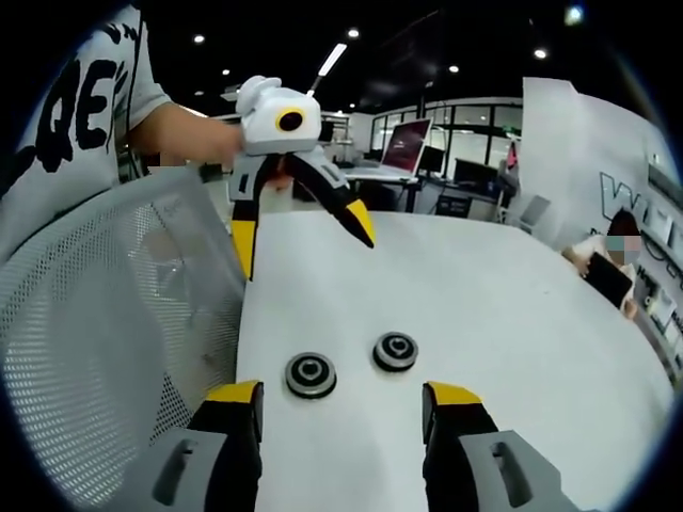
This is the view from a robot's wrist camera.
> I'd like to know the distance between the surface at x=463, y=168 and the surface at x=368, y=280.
135.7 in
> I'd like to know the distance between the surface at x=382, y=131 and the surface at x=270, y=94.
215.5 in
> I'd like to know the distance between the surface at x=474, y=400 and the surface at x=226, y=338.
10.0 in
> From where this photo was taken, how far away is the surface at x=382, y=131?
177.3 in
